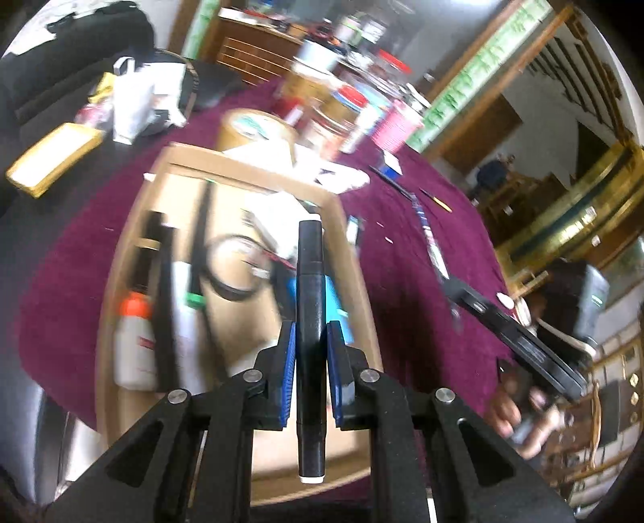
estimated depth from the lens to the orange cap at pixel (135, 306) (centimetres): 14.4
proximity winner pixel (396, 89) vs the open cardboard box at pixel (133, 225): open cardboard box at pixel (133, 225)
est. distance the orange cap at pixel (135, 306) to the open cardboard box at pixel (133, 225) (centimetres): 6.3
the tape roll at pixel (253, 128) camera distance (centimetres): 31.9
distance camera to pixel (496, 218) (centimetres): 283.6
